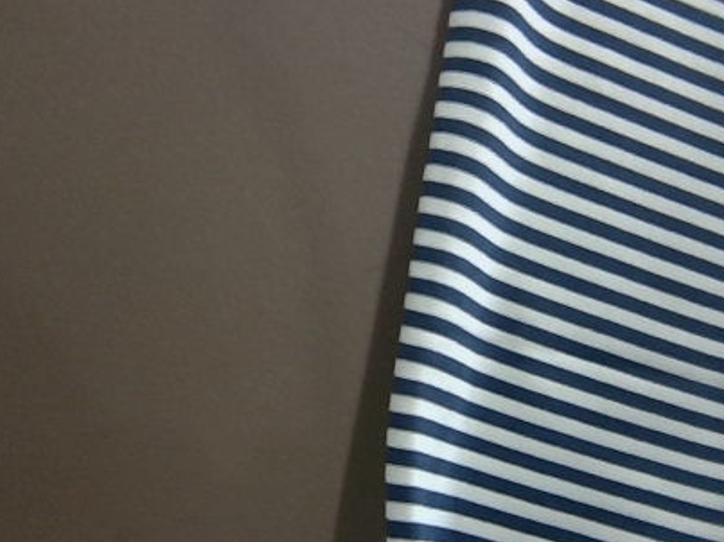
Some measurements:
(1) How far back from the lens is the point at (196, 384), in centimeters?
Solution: 16.4 centimeters
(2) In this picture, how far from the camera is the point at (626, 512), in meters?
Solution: 0.178 meters
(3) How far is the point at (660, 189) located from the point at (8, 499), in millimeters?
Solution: 148 millimeters
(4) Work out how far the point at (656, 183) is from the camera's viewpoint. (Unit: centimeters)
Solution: 18.2 centimeters
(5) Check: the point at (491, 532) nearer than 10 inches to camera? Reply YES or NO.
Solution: YES
